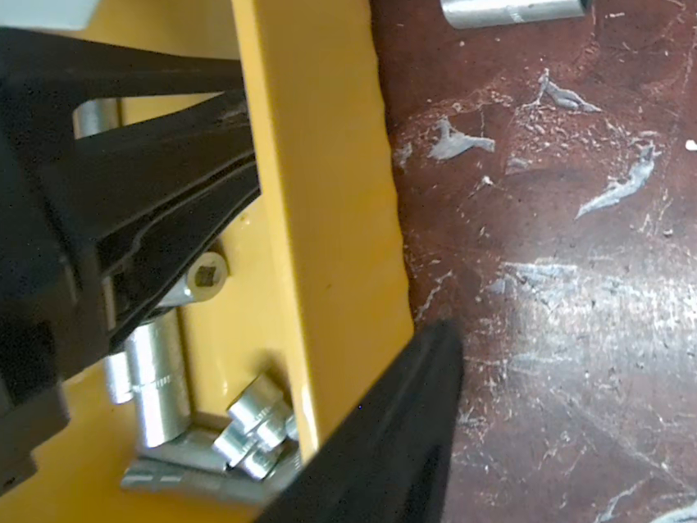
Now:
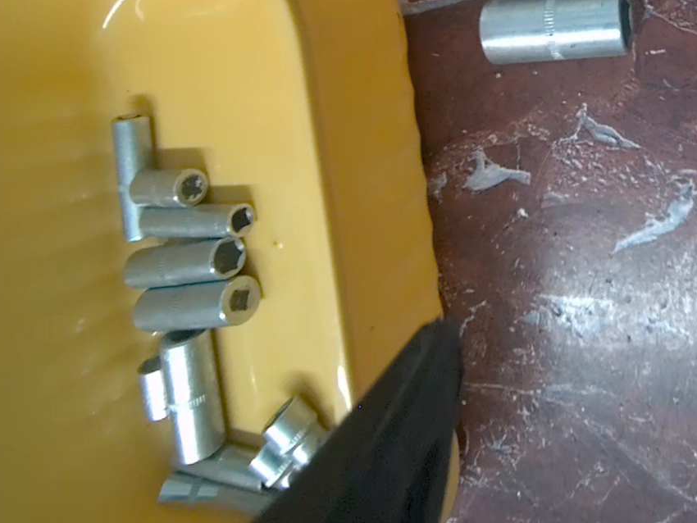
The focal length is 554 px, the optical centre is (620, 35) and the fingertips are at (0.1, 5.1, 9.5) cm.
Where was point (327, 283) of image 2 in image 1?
[284, 255]
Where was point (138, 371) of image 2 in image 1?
[103, 354]
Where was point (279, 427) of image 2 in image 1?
[243, 405]
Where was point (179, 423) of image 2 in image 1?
[144, 405]
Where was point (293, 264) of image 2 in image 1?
[259, 240]
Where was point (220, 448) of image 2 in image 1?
[185, 431]
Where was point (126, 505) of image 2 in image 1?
[90, 494]
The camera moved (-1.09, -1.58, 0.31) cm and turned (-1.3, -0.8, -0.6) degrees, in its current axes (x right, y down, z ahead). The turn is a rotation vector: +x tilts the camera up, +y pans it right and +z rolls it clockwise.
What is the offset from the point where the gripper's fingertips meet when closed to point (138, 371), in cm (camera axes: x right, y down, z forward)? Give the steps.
Match in image 1: (103, 354)
Lens distortion: small
Without the rotation = (103, 354) rotated by (1.3, 0.8, 0.6) degrees = (120, 328)
Shift in y = 328 − 371 = -43 px
Pixels from centre = 328 − 35 = 293 px
Depth = (focal length × move down − pixels from centre × move ahead) ÷ shift = (554 × (-1.58) − 293 × 0.31) ÷ (-43) = (-875.32 − 90.83) ÷ (-43) = -966.15 ÷ (-43) = 22.5 cm
Right of the camera ≈ -19.6 cm
Down from the camera ≈ 12.8 cm
From the fingertips = (right, down, depth) − fingertips = (-19.6, 12.8, 22.5) − (0.1, 5.1, 9.5) = (-19.7, 7.7, 13.0) cm
Between the fingers? no
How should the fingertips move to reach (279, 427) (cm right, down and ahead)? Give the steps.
Match in image 1: (243, 405)
Lens distortion: small
Without the rotation = (243, 405) rotated by (1.3, 0.8, 0.6) degrees = (256, 380)
Shift in y = 380 − 427 = -47 px
Pixels from centre = 380 − 35 = 345 px
Depth = (focal length × move down − pixels from centre × move ahead) ÷ shift = (554 × (-1.58) − 345 × 0.31) ÷ (-47) = (-875.32 − 106.95) ÷ (-47) = -982.27 ÷ (-47) = 20.9 cm
Right of the camera ≈ -12.9 cm
Down from the camera ≈ 13.8 cm
From the fingertips = (right, down, depth) − fingertips = (-12.9, 13.8, 20.9) − (0.1, 5.1, 9.5) = (-13.0, 8.7, 11.4) cm
Between the fingers? no
